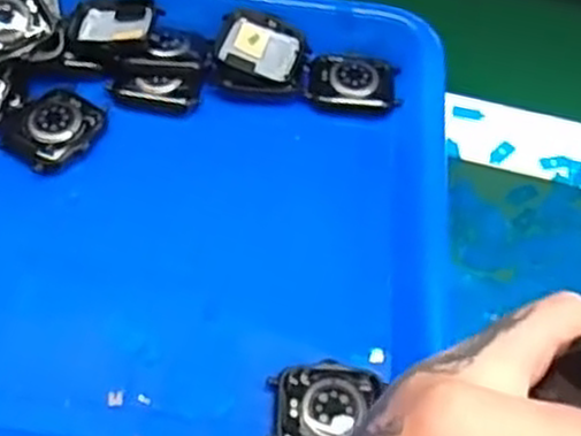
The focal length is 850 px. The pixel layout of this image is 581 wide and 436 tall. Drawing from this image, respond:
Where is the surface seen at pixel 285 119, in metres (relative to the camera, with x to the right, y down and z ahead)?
(-0.002, -0.050, 0.424)

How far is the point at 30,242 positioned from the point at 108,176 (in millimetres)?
47

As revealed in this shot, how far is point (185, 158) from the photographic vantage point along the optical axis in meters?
0.41

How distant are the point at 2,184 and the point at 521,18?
0.86 m

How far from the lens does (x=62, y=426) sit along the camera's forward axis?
33.6 cm

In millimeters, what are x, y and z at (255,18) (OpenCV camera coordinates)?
(-18, -103, 431)

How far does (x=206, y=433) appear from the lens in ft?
1.12

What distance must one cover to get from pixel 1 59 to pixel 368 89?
0.18m

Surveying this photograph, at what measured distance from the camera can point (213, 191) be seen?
411mm

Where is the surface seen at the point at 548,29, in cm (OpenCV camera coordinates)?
(33.4, -24.5, 108.8)

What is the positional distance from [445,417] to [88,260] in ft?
0.70

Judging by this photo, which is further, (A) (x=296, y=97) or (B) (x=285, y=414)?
(A) (x=296, y=97)

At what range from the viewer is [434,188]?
0.38 m

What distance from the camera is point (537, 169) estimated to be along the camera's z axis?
423 millimetres

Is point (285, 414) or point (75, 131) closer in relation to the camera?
point (285, 414)

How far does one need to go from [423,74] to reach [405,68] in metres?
0.02

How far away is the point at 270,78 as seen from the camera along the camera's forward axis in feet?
1.39

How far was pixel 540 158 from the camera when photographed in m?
0.43

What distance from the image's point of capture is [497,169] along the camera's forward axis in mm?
421

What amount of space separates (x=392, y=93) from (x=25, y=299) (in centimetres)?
20.1
